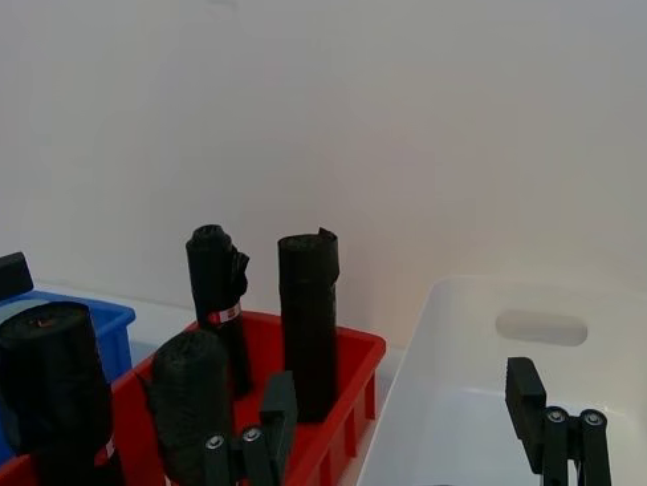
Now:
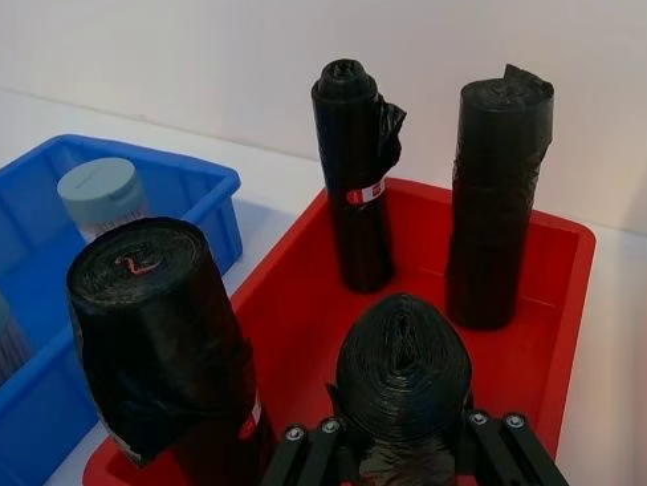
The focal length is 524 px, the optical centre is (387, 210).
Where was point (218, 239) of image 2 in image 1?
[110, 355]
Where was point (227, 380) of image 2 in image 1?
[89, 408]
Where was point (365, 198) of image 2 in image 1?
[222, 319]
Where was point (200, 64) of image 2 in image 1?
[121, 235]
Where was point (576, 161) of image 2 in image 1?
[395, 301]
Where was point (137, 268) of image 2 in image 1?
[42, 324]
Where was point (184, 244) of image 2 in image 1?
[75, 314]
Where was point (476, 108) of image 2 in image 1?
[285, 249]
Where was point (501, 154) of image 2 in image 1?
[302, 279]
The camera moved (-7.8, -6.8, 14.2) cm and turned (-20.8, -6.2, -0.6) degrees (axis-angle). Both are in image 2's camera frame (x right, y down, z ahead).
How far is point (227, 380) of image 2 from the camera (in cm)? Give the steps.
Match in image 1: (89, 408)
Lens distortion: small
With the camera's turn undone = (89, 408) rotated by (20.8, 6.2, 0.6) degrees = (175, 202)
Shift in y = 202 − 380 = -178 px
Pixels from centre = 202 − 210 = -8 px
Depth = (focal length × move down − pixels from centre × move ahead) / shift = (524 × (-6.8) − (-8) × 14.2) / (-178) = (-3563.2 − (-113.6)) / (-178) = -3449.6 / (-178) = 19.4 cm
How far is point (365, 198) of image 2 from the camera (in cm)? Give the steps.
Match in image 1: (222, 319)
Lens distortion: small
With the camera's turn undone = (222, 319) rotated by (20.8, 6.2, 0.6) degrees = (284, 125)
Shift in x = 284 − 365 = -81 px
Pixels from centre = 284 − 387 = -103 px
Depth = (focal length × move right − pixels from centre × move ahead) / shift = (524 × (-7.8) − (-103) × 14.2) / (-81) = (-4087.2 − (-1462.6)) / (-81) = -2624.6 / (-81) = 32.4 cm
